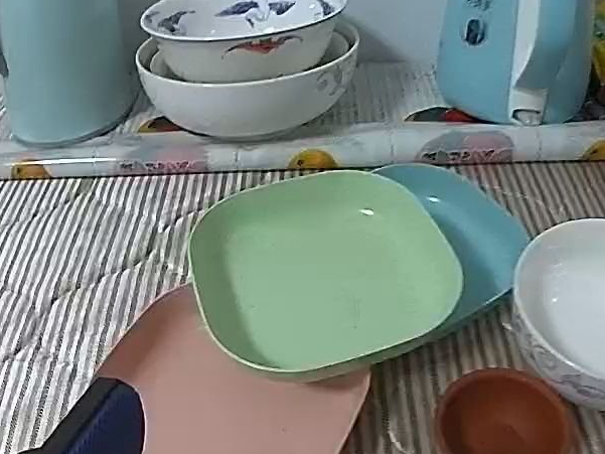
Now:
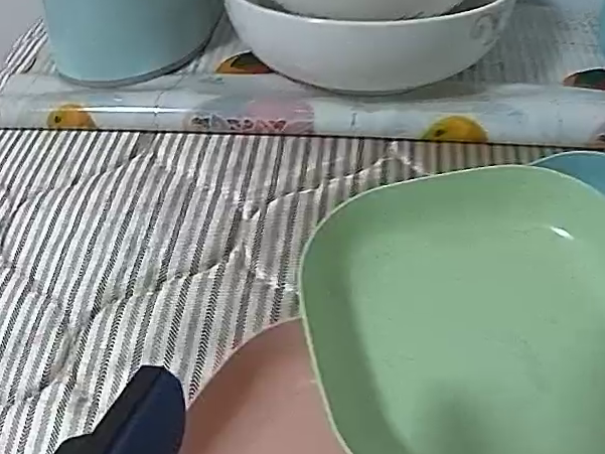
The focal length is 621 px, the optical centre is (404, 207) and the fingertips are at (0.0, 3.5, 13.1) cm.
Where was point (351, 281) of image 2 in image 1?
[225, 259]
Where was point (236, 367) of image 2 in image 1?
[148, 320]
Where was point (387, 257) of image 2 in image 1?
[248, 240]
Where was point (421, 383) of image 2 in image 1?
[273, 315]
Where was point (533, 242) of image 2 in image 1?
[351, 222]
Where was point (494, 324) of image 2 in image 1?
[324, 276]
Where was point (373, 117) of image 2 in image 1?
[251, 154]
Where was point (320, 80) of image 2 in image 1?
[213, 130]
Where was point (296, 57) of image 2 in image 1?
[194, 115]
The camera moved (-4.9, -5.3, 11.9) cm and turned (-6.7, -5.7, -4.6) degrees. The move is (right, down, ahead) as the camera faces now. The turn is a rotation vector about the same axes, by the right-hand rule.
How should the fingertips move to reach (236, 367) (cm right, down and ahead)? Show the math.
Match in image 1: (148, 320)
Lens distortion: large, but it has little effect on this depth
With the camera's turn undone = (148, 320) rotated by (6.7, 5.7, 4.6) degrees = (215, 226)
Shift in y = 226 - 367 = -141 px
Pixels from centre = 226 - 207 = 19 px
Depth = (focal length * move down - pixels from centre * move ahead) / shift = (621 * (-5.3) - 19 * 11.9) / (-141) = (-3291.3 - 226.1) / (-141) = -3517.4 / (-141) = 24.9 cm
Right of the camera ~ -7.1 cm
Down from the camera ~ 6.8 cm
Offset = (right, down, depth) - fingertips = (-7.1, 6.8, 24.9) - (0.0, 3.5, 13.1) = (-7.1, 3.3, 11.8) cm
Would closing now pinch that exact spot? no
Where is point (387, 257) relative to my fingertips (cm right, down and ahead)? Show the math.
Match in image 1: (248, 240)
Lens distortion: small
With the camera's turn undone = (248, 240) rotated by (6.7, 5.7, 4.6) degrees = (313, 157)
Shift in y = 157 - 257 = -100 px
Pixels from centre = 157 - 207 = -50 px
Depth = (focal length * move down - pixels from centre * move ahead) / shift = (621 * (-5.3) - (-50) * 11.9) / (-100) = (-3291.3 - (-595)) / (-100) = -2696.3 / (-100) = 27.0 cm
Right of the camera = (x - centre x) * depth / focal length = (387 - 404) * 27.0 / 621 = -0.7 cm
Down from the camera = (y - centre y) * depth / focal length = (257 - 207) * 27.0 / 621 = 2.2 cm
Offset = (right, down, depth) - fingertips = (-0.7, 2.2, 27.0) - (0.0, 3.5, 13.1) = (-0.7, -1.3, 13.9) cm
Would closing now pinch that exact spot? no
